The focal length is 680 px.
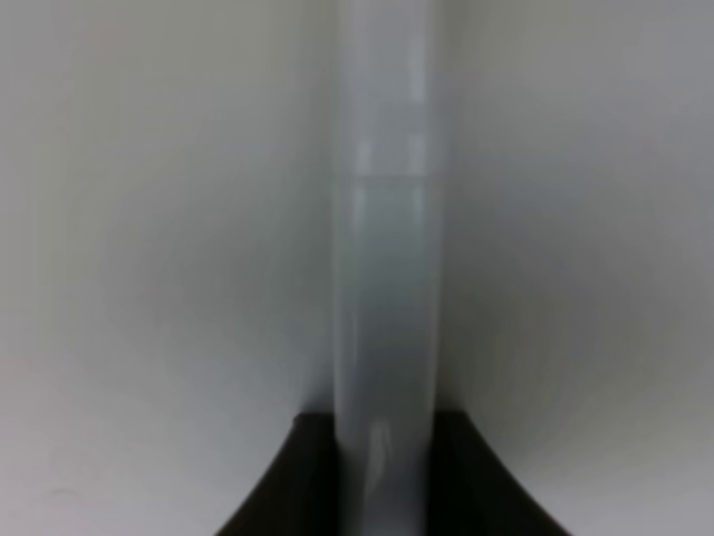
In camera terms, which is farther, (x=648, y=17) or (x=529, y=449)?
(x=529, y=449)

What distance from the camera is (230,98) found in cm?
10.9

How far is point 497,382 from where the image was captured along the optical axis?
0.426 ft

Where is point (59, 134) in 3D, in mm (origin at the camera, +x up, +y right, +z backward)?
(22, -49, -113)

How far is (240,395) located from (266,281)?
26 mm

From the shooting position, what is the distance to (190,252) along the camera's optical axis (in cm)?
12.1

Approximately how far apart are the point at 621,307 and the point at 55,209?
101mm

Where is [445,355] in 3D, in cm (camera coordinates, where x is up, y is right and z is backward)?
(-1.7, 1.7, -12.8)

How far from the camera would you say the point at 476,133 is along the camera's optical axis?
11.0 cm

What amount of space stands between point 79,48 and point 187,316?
4.9cm

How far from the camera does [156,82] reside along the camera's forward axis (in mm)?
109

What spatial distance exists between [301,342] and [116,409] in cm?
4.1

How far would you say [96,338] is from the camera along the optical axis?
130 millimetres

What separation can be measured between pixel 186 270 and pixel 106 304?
0.057 ft

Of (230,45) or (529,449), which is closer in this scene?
(230,45)

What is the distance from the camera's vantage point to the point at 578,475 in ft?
0.451

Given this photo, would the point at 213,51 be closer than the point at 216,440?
Yes

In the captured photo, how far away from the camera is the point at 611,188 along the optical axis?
0.368 ft

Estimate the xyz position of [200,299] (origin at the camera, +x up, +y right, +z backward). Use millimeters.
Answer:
(-6, -29, -125)

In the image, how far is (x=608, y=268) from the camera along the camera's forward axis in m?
0.118

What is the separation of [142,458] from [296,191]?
0.067 meters
